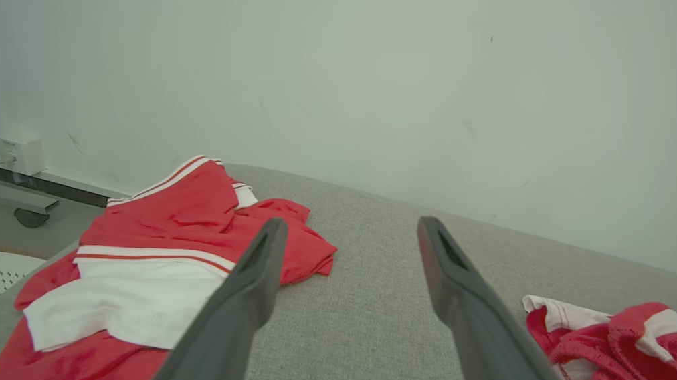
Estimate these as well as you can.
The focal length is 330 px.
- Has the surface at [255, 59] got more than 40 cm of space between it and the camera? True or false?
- true
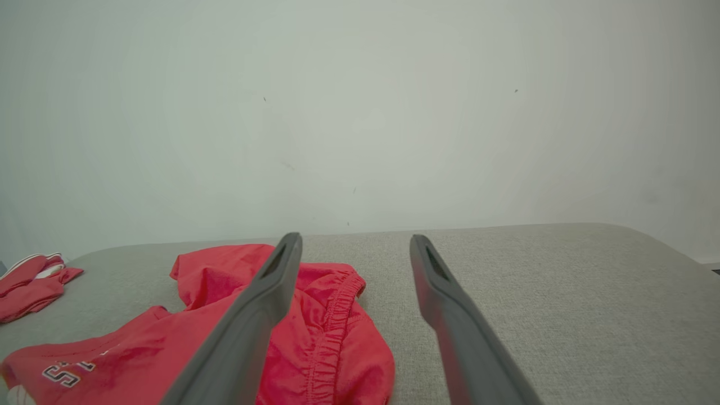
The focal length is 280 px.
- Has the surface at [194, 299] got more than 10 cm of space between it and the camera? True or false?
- true
